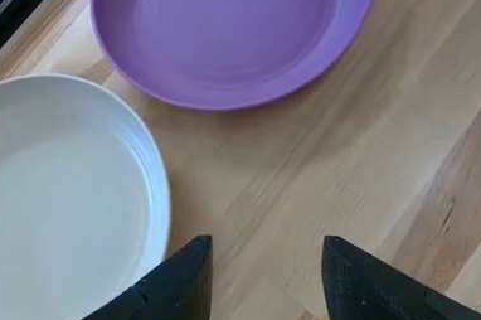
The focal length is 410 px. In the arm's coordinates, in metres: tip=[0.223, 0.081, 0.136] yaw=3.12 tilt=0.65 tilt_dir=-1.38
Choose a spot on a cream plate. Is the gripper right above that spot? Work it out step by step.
Cream plate: at (19, 205)
Spot straight below the gripper: (292, 280)
Gap right in the picture ≈ -0.190 m
Gap up in the picture ≈ 0.054 m
Picture right, in the arm's axes = (cos(yaw), sin(yaw)) = (cos(3.12), sin(3.12)) = (-1.000, 0.022)
Picture up, in the arm's axes = (-sin(yaw), cos(yaw)) = (-0.022, -1.000)
Move = gap right × picture right + gap up × picture up = -0.190 × (-1.000, 0.022) + 0.054 × (-0.022, -1.000) = (0.189, -0.058) m
New position = tip + move = (0.223, 0.081) + (0.189, -0.058) = (0.412, 0.023) m
Distance to move = √(0.189² + (-0.058)²) = 0.198 m
Lined up (within 0.02 m)? 0.198 ≥ 0.02, so no
